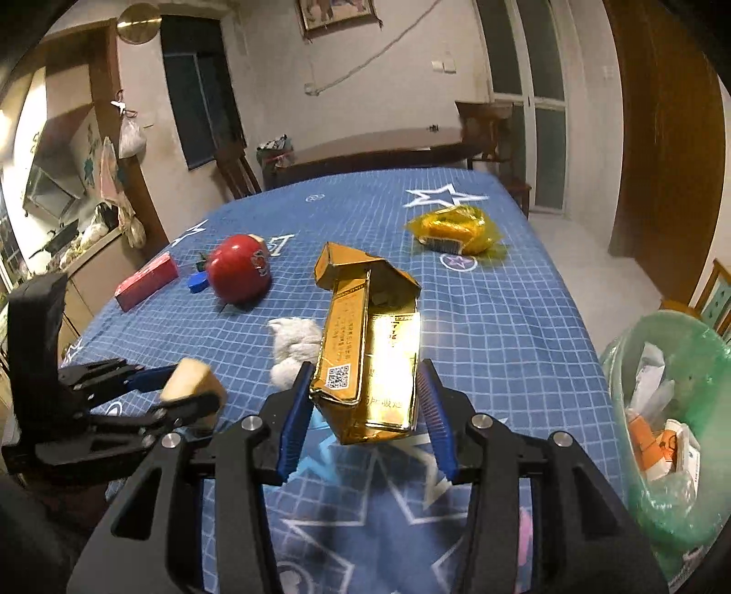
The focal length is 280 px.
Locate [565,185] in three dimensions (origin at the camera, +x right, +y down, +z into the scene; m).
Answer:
(1.655, -0.977, 1.769)

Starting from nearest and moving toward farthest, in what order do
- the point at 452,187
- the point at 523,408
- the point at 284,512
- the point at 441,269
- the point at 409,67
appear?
the point at 284,512 → the point at 523,408 → the point at 441,269 → the point at 452,187 → the point at 409,67

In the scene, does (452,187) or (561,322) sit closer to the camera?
(561,322)

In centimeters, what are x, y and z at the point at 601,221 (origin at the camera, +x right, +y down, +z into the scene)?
(173.5, -59.5, 147.1)

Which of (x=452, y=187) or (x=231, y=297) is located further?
(x=452, y=187)

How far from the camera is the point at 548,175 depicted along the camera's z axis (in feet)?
5.860

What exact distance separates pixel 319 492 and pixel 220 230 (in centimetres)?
57.7

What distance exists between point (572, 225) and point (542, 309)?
229.5 cm

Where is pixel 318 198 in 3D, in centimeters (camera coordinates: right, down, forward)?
(-10.6, -21.9, 55.7)

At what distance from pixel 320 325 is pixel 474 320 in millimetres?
131

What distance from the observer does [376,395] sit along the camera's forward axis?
0.119 metres

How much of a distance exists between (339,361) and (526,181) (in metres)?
2.452

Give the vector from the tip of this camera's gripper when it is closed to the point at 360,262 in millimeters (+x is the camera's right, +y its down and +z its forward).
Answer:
(-5, -56, 10)

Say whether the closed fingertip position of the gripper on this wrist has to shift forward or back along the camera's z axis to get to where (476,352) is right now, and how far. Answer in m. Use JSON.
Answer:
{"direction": "forward", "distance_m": 0.061}

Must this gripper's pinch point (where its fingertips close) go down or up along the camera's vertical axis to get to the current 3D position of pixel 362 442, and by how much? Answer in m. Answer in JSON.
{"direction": "down", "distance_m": 0.022}

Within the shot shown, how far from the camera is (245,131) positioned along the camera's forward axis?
195.6 cm

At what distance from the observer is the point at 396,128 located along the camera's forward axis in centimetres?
183.8

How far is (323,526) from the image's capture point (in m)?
0.112

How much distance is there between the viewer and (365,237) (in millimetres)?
371

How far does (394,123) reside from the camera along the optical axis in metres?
1.813

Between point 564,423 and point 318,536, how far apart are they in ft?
0.513

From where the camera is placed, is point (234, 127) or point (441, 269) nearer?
point (441, 269)

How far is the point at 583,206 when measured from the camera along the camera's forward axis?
1.736 m

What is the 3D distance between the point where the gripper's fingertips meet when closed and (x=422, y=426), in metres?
0.055

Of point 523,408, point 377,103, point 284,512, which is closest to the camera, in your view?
point 284,512

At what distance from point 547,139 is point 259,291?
2389 mm

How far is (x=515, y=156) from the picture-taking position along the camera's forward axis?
5.917ft
